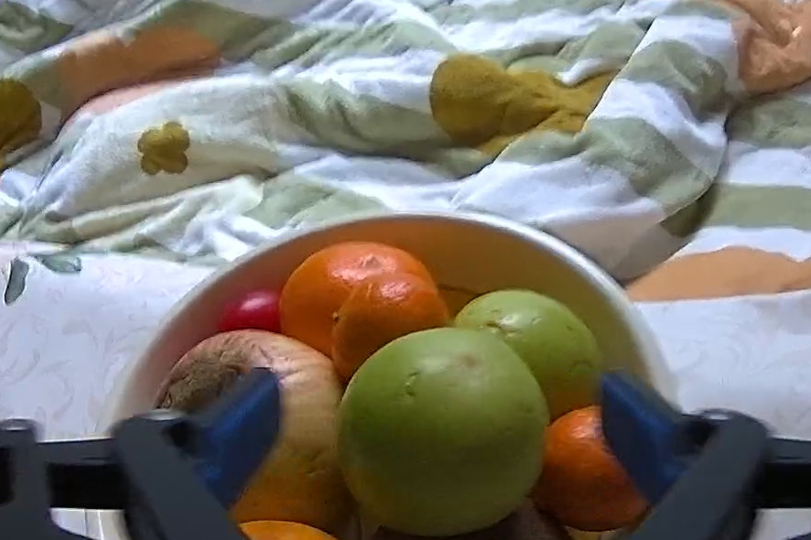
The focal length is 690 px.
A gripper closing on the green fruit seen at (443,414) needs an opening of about 4.8 centimeters.
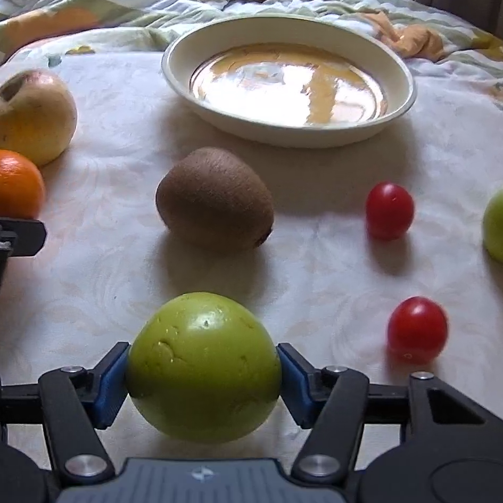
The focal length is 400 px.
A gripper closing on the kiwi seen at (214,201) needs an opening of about 5.7 centimeters.
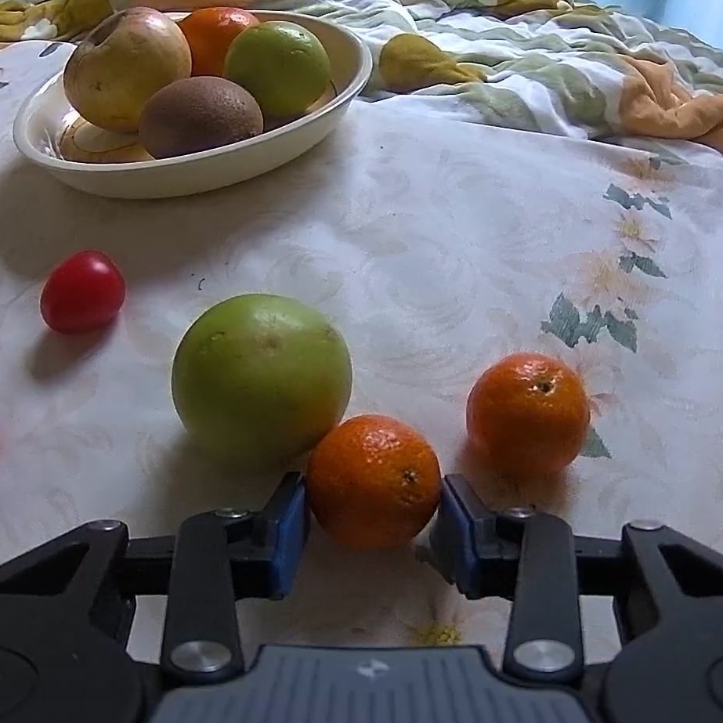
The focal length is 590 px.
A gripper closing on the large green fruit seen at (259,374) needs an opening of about 4.8 centimeters.
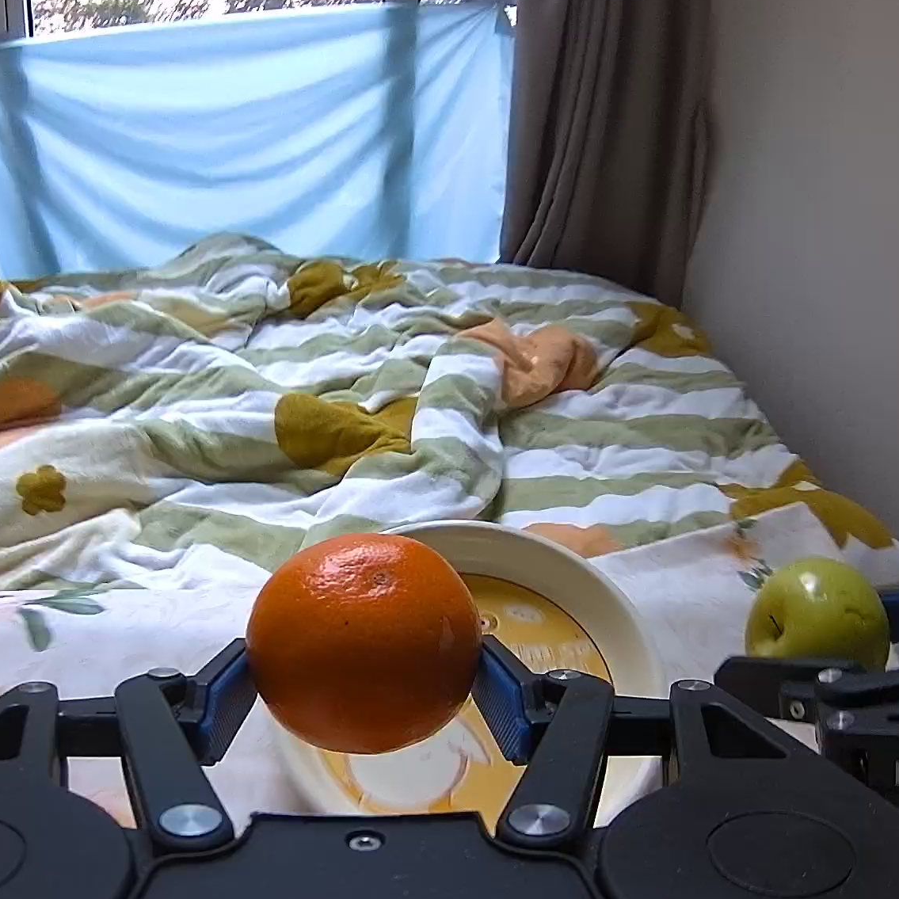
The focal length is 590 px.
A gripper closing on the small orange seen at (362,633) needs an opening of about 5.0 centimeters.
